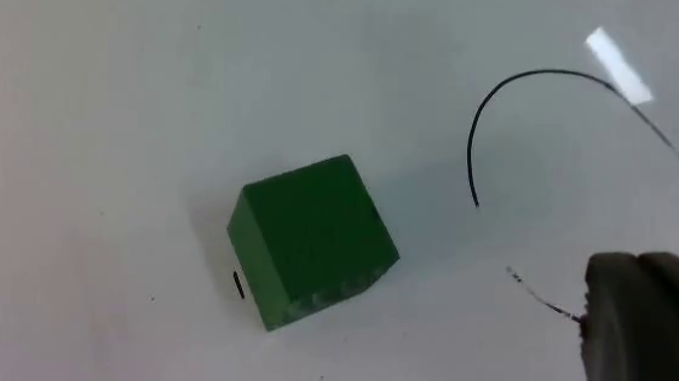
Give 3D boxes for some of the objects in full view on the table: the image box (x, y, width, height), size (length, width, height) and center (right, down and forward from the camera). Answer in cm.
- green cube: [228, 155, 171, 175], [5.1, 4.8, 5.5], [-1.4, 2.5, 31.6] cm

